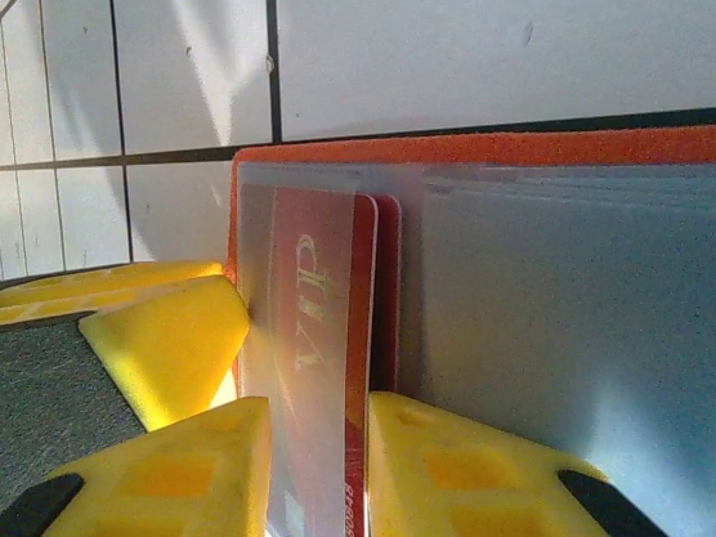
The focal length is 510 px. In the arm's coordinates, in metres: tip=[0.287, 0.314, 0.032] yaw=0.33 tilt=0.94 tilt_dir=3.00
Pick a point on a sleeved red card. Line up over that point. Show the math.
Sleeved red card: at (323, 292)
Spot straight below the gripper: (338, 411)
Error right in the picture ~ -0.005 m
Error up in the picture ~ 0.022 m
Picture right, in the arm's axes = (cos(yaw), sin(yaw)) = (cos(0.33), sin(0.33)) = (0.946, 0.324)
Picture up, in the arm's axes = (-sin(yaw), cos(yaw)) = (-0.324, 0.946)
Move = error right * picture right + error up * picture up = -0.005 * (0.946, 0.324) + 0.022 * (-0.324, 0.946) = (-0.012, 0.019) m
Goal = tip + move = (0.287, 0.314) + (-0.012, 0.019) = (0.275, 0.333) m
Length of the move = sqrt((-0.012)**2 + 0.019**2) = 0.022 m
Lined up before the move (within 0.02 m)? 0.022 >= 0.02, so no
